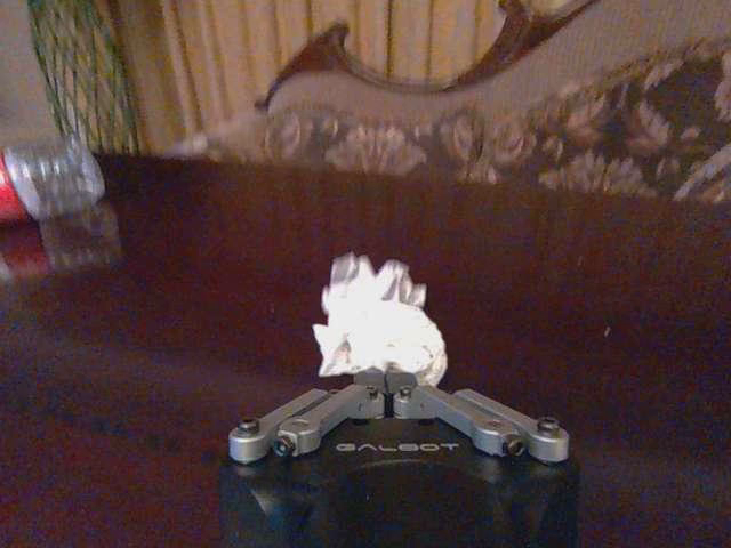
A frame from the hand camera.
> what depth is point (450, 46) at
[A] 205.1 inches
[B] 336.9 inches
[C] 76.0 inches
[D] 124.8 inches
[C] 76.0 inches
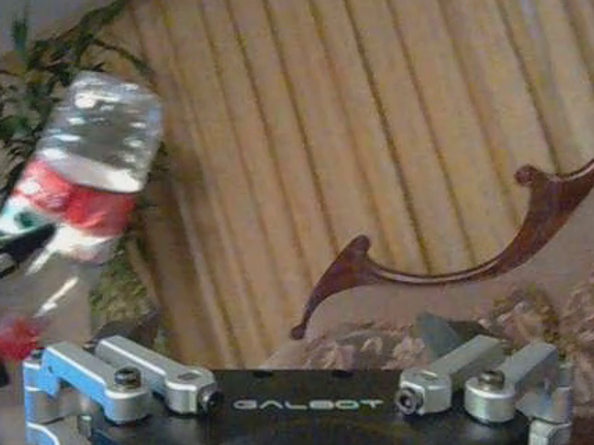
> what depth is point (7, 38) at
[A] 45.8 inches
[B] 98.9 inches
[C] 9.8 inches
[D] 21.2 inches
[B] 98.9 inches
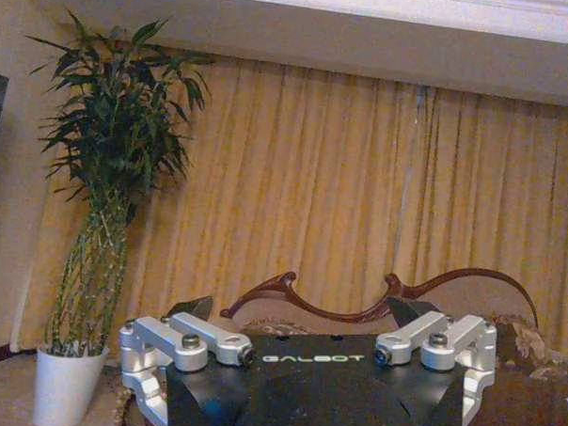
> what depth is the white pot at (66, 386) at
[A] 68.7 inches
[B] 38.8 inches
[A] 68.7 inches
